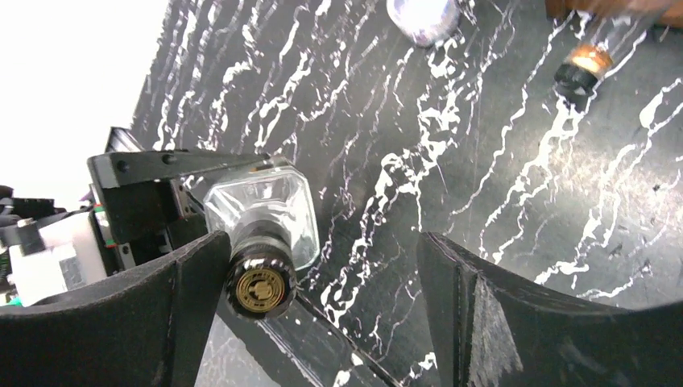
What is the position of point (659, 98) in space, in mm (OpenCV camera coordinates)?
(248, -77, 270)

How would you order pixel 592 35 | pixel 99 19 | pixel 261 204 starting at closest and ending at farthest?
pixel 261 204 → pixel 592 35 → pixel 99 19

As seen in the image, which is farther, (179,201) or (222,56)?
(222,56)

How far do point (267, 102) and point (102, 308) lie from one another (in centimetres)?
46.4

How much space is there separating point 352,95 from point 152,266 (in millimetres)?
360

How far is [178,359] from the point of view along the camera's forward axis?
4.03 inches

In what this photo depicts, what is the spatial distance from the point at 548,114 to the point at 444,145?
0.095m

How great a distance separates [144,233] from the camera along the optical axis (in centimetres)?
25.3

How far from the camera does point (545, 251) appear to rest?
30.8 centimetres

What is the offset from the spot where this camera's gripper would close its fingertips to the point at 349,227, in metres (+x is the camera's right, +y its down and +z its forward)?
(0.017, 0.019, 0.270)

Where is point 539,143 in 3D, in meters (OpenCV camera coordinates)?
(0.179, -0.048, 0.314)

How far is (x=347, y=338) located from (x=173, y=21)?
634 millimetres

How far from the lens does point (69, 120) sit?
26.21 inches

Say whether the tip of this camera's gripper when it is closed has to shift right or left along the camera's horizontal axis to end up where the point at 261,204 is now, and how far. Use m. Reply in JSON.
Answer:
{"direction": "left", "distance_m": 0.040}

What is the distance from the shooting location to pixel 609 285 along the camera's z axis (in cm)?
28.2

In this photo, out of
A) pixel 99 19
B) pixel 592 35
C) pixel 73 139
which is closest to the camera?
pixel 592 35

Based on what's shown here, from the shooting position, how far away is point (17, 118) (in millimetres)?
607

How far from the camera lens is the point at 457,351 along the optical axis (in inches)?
3.99

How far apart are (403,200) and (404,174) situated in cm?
2.8

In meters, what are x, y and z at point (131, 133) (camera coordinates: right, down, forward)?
(-0.435, -0.131, 0.716)

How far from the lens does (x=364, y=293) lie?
0.405 metres

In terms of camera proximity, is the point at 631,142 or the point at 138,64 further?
the point at 138,64

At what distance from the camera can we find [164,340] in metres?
0.094

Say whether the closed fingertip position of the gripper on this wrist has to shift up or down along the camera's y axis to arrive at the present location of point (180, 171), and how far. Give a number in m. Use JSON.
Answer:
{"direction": "up", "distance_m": 0.037}

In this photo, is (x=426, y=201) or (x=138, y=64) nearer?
(x=426, y=201)

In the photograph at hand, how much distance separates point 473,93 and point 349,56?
0.533ft

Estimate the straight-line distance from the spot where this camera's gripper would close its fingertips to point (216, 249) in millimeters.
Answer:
43
